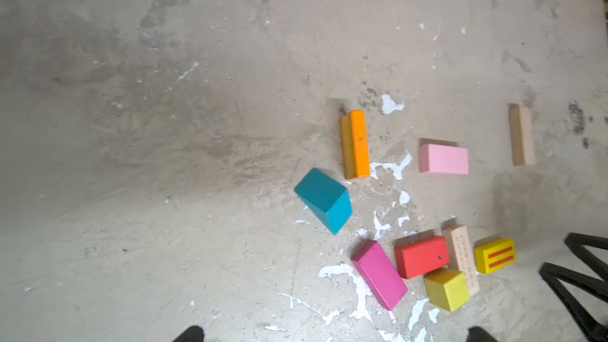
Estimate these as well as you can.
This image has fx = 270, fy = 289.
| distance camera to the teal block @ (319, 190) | 9.4 inches |
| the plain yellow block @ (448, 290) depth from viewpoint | 10.6 inches |
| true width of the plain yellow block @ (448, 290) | 1.6 inches |
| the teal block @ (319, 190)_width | 1.3 inches |
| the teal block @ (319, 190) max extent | 2.2 inches |
